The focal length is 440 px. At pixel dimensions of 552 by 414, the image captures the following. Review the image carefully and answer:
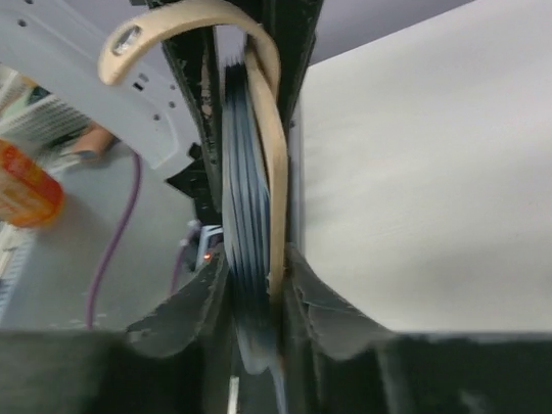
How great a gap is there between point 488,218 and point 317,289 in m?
0.328

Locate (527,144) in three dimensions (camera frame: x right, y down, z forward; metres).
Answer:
(0.228, -0.057, 0.405)

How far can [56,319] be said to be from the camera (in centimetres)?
55.7

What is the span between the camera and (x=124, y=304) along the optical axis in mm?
519

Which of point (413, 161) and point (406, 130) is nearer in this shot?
point (413, 161)

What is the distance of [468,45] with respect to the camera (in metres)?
0.512

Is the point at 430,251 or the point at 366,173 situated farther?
the point at 366,173

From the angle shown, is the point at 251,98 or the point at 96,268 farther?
the point at 96,268

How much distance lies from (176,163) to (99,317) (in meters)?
0.266

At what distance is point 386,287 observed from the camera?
0.386m

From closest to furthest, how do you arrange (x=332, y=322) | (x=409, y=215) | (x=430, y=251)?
(x=332, y=322), (x=430, y=251), (x=409, y=215)

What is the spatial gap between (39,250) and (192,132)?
1.473ft

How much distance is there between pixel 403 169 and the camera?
45.3cm

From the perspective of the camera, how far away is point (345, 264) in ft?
1.373

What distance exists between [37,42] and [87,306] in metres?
0.349

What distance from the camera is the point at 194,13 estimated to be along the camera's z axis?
109 millimetres

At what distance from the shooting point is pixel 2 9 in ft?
0.937

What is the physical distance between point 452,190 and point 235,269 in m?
0.344

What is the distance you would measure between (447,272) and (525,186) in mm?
102

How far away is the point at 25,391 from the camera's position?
3.1 cm

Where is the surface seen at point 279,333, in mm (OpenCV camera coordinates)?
(1, 35, 121)

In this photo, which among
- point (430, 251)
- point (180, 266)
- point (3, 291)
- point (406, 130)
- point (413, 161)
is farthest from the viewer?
point (3, 291)

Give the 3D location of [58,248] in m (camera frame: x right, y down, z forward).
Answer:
(-0.327, 0.063, 0.653)
